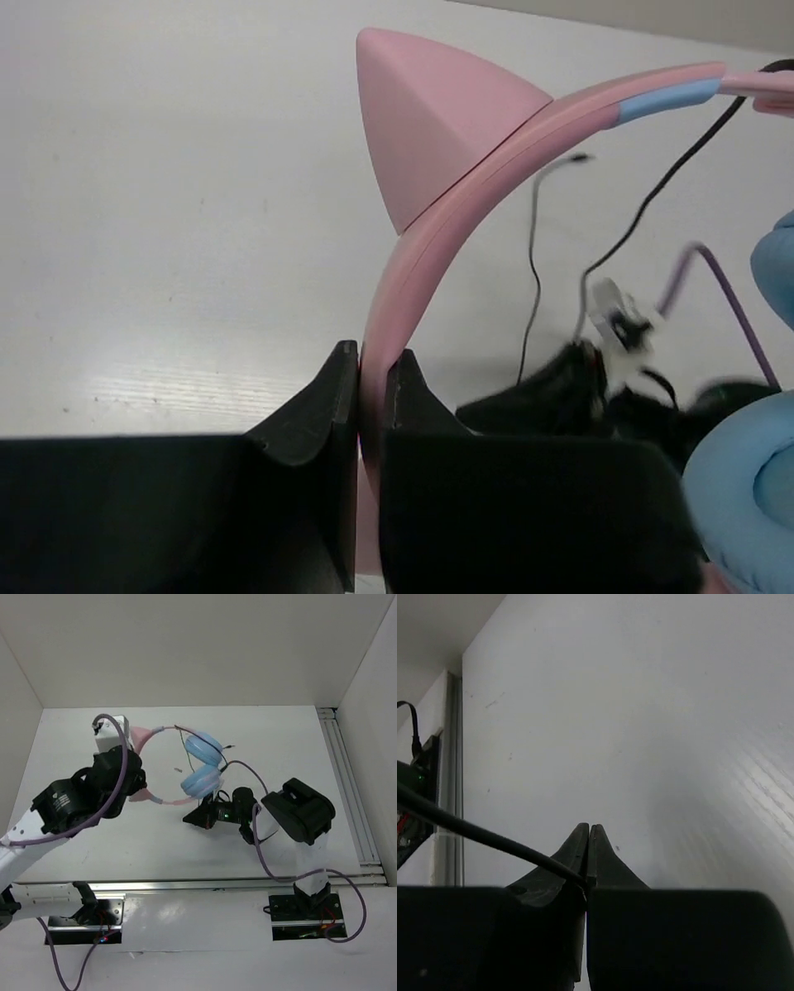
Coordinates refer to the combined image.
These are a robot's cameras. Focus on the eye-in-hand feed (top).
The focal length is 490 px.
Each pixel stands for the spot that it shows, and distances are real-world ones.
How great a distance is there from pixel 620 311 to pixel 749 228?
0.40m

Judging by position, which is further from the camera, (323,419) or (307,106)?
(307,106)

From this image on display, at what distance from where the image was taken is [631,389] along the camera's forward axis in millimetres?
391

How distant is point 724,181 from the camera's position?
2.042 feet

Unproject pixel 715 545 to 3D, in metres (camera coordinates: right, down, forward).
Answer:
(0.101, 0.078, 0.153)

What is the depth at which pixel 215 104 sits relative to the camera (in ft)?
1.76

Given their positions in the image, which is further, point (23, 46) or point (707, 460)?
point (23, 46)

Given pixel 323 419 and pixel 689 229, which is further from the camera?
pixel 689 229

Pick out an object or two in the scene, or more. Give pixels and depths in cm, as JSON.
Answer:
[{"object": "cat ear", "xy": [434, 124], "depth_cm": 11.4}, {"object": "ear cup", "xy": [744, 495], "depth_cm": 15.5}]

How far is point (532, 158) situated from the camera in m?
0.11

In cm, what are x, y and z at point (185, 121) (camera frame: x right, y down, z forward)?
(-23.0, -19.6, 52.7)

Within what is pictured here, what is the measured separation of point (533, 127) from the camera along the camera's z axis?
0.11 metres

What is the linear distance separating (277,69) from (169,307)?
0.30m

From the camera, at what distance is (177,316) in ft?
1.54

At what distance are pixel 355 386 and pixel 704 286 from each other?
1.965ft

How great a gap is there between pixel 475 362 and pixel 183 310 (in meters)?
0.29

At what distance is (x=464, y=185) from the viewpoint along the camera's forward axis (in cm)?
11.3

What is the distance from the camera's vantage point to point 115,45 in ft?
1.77
